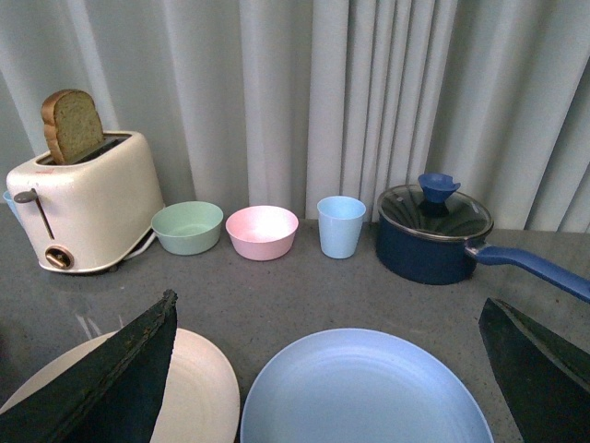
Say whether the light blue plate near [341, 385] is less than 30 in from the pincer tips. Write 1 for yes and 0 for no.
1
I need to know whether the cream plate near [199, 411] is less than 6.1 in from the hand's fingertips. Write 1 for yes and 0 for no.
0
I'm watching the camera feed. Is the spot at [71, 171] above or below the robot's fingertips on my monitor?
above
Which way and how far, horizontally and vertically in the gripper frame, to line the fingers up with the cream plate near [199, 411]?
left by 4.0 in, down by 10.5 in
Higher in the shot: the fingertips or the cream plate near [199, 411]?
the fingertips
